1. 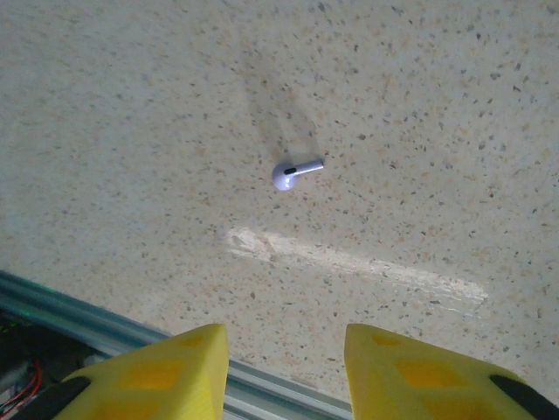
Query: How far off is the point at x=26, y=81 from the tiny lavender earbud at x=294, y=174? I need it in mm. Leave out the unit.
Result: 241
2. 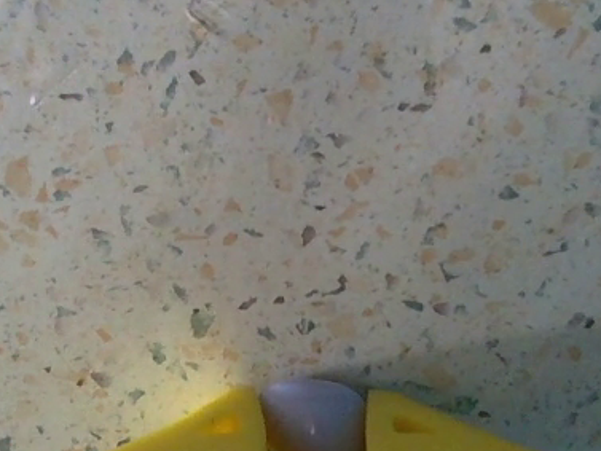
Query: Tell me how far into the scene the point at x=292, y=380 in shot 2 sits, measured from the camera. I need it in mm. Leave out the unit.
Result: 94
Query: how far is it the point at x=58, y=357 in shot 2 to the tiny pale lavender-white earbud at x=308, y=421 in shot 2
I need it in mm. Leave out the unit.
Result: 39
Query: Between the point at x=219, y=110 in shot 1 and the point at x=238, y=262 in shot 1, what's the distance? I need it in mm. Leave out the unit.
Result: 107
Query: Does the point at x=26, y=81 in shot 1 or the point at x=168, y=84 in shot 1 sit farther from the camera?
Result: point at x=26, y=81 in shot 1
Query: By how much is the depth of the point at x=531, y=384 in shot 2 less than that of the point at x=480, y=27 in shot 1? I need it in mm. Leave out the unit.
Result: 72
